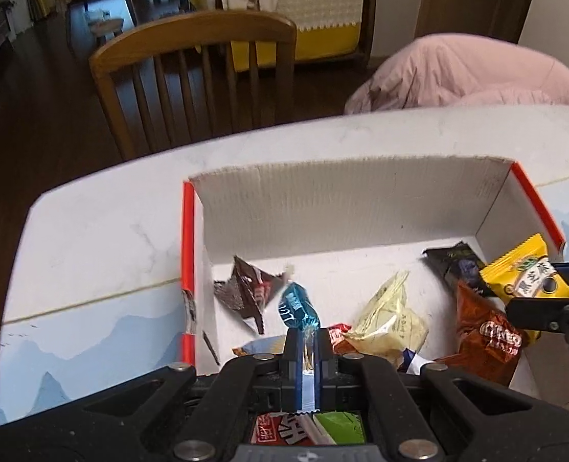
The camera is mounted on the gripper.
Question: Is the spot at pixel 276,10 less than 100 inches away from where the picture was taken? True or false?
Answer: True.

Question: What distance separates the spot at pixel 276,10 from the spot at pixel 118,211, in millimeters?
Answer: About 1549 millimeters.

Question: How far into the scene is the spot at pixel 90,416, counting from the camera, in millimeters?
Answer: About 64 millimeters.

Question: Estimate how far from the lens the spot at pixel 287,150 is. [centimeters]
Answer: About 45.2 centimeters.

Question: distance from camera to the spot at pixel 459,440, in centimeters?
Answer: About 6.4 centimeters.

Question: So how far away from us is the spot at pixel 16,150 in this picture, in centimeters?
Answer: About 169.8 centimeters.

